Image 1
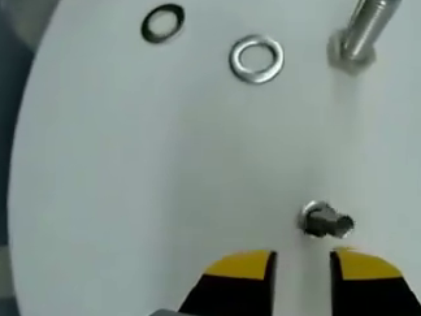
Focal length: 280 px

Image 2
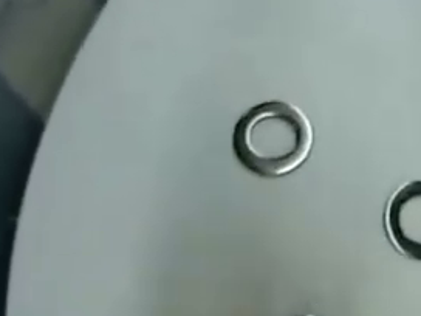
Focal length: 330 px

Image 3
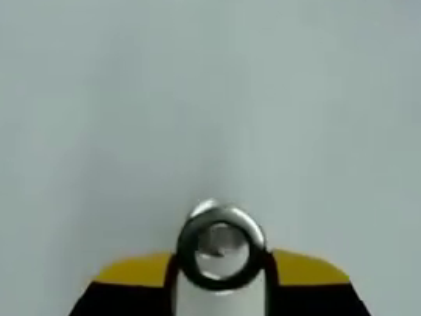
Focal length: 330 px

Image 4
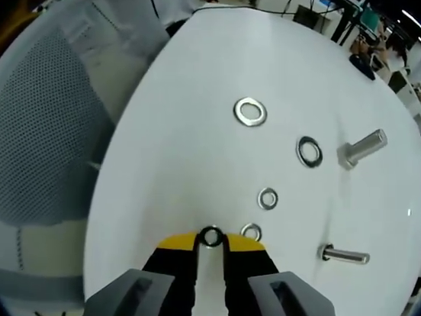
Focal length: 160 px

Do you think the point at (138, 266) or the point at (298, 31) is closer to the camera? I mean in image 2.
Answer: The point at (138, 266)
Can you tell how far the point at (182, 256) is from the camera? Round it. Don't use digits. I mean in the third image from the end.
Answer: Fourteen centimetres
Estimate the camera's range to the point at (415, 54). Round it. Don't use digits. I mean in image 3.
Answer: Twenty-six centimetres
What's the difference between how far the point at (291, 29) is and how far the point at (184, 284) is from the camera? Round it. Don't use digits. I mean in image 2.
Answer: Four centimetres
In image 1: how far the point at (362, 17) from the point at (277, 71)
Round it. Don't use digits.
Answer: Six centimetres
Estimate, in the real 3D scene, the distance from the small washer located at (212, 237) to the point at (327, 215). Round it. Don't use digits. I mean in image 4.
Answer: Twelve centimetres
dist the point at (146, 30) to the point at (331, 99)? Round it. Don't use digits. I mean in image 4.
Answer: Thirty centimetres
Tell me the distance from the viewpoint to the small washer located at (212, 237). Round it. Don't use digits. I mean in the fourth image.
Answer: Twelve centimetres
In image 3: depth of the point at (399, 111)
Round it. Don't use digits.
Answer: Twenty-five centimetres
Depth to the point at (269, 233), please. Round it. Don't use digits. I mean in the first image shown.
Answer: Fifteen centimetres
